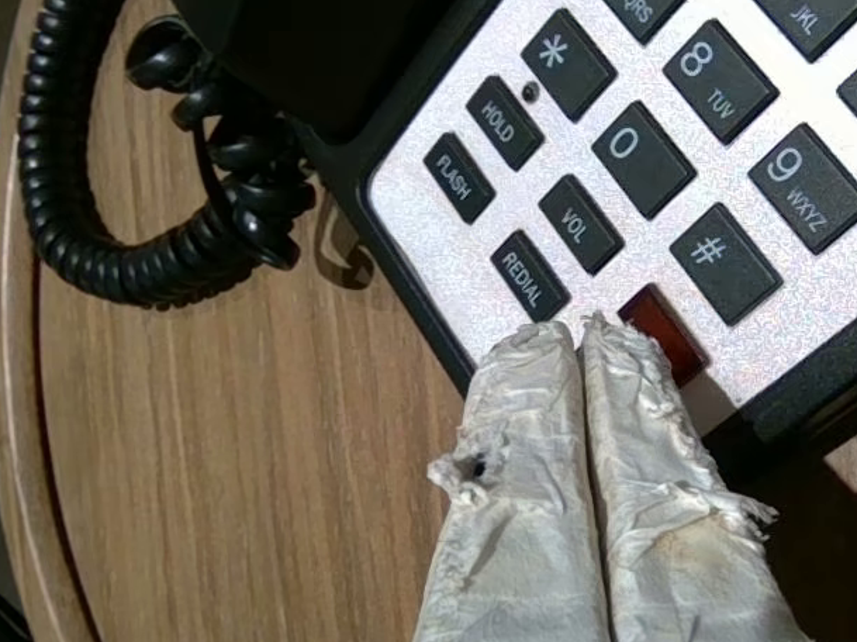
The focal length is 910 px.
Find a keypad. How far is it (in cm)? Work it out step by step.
Location: (709, 69)
Edges: (686, 44), (751, 118)
Apparent size = √((751 − 686)² + (118 − 44)²) = 98 px
Actual size ≈ 1.4 cm
Depth = focal length × actual size / apparent size = 910 × 1.4 / 98 = 13.0 cm
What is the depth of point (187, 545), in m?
0.24
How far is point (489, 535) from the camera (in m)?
0.09
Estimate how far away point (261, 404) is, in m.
0.23
